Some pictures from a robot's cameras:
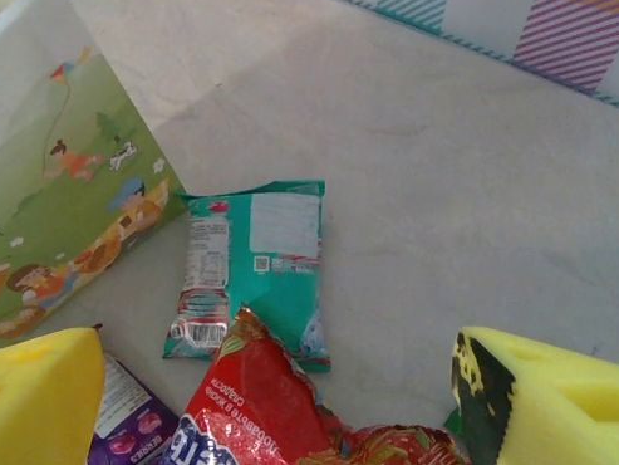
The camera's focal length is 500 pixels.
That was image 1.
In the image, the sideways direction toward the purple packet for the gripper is left.
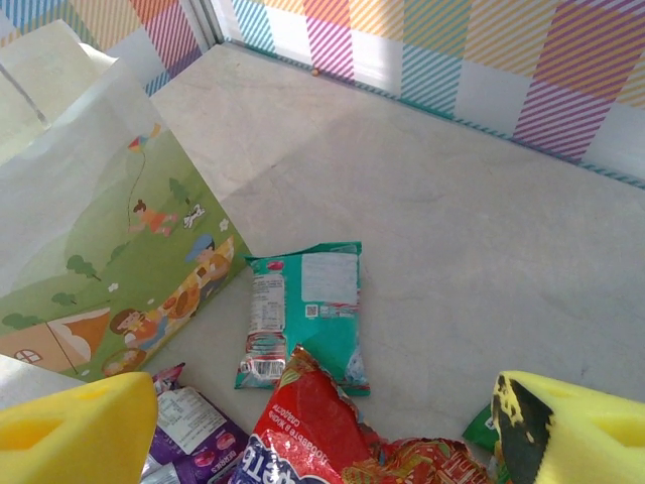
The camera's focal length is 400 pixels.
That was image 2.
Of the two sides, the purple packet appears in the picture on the left.
